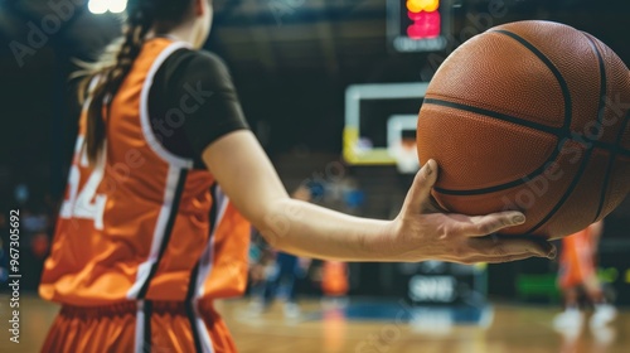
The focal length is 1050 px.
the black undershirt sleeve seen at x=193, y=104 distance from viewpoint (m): 1.88
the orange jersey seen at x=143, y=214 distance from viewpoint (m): 1.93
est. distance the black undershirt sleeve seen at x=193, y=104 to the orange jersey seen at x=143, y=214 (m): 0.23
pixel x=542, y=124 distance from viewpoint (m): 1.88
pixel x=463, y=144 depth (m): 1.89
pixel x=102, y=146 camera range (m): 1.98
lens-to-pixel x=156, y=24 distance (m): 2.10
